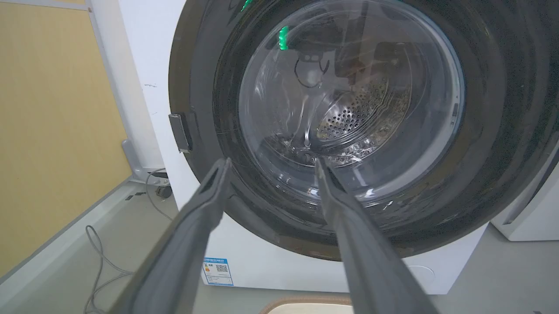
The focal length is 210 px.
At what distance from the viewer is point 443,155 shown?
1.062ft

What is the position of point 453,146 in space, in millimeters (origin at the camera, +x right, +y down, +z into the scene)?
(269, -8, 313)

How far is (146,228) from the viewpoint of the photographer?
2.622ft

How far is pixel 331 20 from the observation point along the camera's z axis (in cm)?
28.4

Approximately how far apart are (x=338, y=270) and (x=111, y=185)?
0.943 metres

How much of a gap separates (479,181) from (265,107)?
343 millimetres

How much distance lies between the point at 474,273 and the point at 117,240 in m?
1.141

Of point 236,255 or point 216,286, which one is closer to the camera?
point 236,255

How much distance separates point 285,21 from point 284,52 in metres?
0.041

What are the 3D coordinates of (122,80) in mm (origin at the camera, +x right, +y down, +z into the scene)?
(-638, -298, 867)

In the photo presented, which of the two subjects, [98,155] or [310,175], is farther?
[98,155]

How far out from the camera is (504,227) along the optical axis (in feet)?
2.060

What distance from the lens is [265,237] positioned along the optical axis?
396 mm

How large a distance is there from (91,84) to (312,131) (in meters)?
0.891

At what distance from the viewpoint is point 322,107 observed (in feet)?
1.179

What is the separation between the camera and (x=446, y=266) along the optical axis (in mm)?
440

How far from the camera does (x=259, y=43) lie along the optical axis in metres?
0.293

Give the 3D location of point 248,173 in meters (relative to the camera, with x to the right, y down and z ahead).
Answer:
(-0.048, 0.038, 0.369)

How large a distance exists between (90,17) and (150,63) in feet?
2.498

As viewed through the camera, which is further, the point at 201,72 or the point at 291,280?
the point at 291,280

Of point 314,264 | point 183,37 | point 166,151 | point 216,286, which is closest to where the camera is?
point 183,37

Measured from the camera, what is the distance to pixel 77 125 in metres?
0.742

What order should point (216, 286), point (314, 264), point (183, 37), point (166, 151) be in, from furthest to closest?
point (216, 286) > point (314, 264) > point (166, 151) > point (183, 37)
